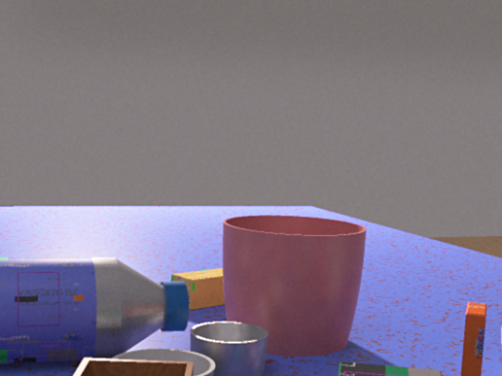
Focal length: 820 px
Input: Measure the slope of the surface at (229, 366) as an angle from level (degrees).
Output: About 85 degrees
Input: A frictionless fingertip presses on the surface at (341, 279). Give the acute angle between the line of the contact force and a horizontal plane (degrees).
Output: About 3 degrees
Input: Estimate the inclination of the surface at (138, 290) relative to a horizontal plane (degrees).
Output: About 58 degrees
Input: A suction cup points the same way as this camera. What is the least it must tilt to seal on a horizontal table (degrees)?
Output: About 85 degrees
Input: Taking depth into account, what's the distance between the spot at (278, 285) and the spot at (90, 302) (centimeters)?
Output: About 11.2 cm
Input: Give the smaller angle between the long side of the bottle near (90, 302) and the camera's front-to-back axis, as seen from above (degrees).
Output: About 73 degrees
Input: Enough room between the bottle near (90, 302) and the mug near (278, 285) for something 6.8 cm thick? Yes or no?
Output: No
